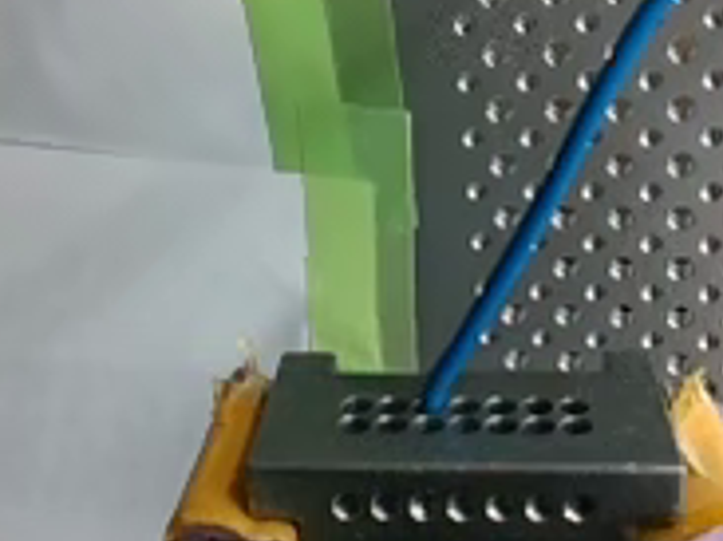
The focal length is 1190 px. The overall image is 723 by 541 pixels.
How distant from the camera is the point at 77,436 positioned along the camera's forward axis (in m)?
0.532

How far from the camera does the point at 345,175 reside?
0.424 metres

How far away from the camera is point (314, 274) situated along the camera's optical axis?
44.9 cm

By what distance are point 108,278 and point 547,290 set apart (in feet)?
0.569

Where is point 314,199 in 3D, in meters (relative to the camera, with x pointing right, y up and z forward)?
(-0.017, 0.026, 0.432)

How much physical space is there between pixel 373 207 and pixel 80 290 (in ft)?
0.435

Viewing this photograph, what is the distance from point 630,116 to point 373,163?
0.091m

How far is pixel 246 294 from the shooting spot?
462 mm

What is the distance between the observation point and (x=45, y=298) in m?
0.492

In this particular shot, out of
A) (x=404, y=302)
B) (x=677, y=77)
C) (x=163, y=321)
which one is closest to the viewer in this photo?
(x=677, y=77)

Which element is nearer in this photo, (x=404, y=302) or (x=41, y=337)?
(x=404, y=302)

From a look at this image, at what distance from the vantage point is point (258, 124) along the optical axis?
1.388ft

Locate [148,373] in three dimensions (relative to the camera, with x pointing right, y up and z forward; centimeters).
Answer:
(-8.8, -4.2, 49.9)

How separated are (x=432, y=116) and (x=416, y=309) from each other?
79 millimetres

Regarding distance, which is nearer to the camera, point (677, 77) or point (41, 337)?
point (677, 77)

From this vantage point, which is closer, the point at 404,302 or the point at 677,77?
the point at 677,77

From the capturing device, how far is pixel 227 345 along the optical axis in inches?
18.85

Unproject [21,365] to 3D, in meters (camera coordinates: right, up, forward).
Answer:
(-0.143, -0.040, 0.517)

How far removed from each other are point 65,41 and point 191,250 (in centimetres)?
8.9

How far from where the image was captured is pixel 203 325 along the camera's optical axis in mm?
476

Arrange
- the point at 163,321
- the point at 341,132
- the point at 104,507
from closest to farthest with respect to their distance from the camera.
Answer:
the point at 341,132
the point at 163,321
the point at 104,507

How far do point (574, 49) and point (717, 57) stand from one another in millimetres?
45

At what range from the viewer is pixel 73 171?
1.492 ft
